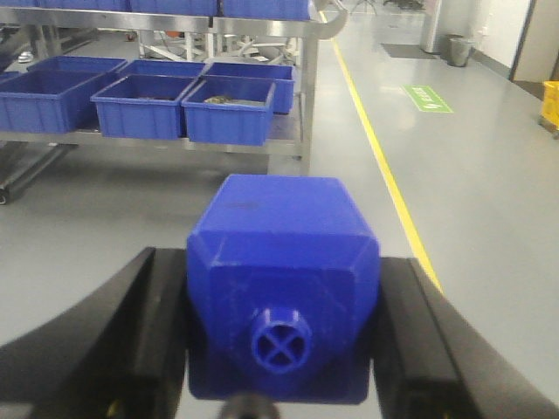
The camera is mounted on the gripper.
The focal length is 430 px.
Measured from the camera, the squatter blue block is 0.091 meters away.
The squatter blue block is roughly 0.042 meters across.
